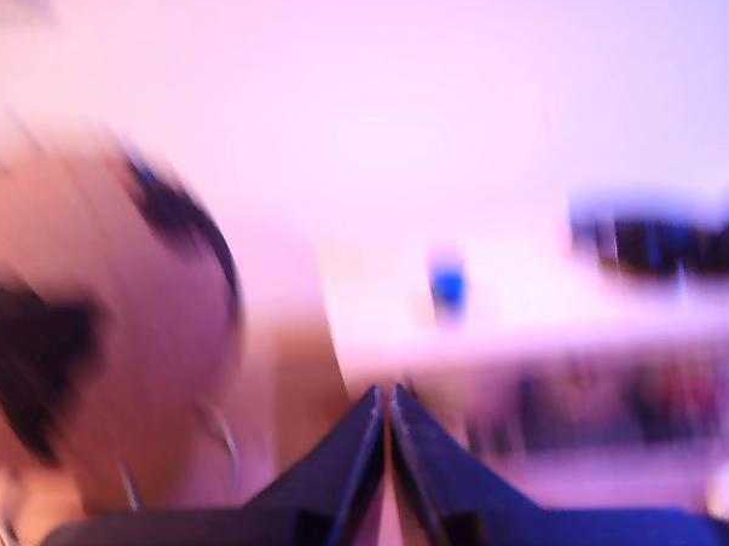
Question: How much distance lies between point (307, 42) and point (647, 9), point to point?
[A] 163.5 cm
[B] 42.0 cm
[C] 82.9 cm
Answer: B

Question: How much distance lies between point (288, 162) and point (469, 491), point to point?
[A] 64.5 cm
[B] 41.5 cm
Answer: A

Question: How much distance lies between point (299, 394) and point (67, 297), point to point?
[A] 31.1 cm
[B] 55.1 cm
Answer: A

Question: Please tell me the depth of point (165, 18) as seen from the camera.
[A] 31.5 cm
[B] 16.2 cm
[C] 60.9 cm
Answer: C

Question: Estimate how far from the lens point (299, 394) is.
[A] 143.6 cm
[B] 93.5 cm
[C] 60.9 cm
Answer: C

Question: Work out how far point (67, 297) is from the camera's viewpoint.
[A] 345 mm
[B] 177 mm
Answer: A

